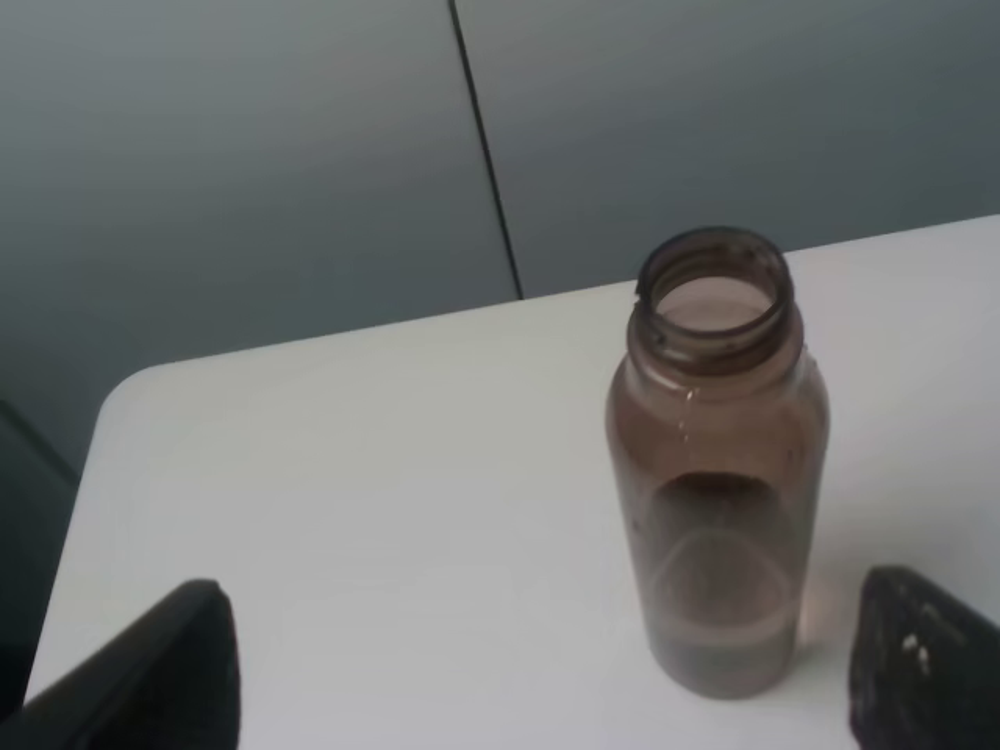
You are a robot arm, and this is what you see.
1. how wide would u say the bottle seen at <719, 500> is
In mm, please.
Approximately 63 mm.
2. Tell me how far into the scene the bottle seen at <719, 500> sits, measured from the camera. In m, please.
Approximately 0.270 m.
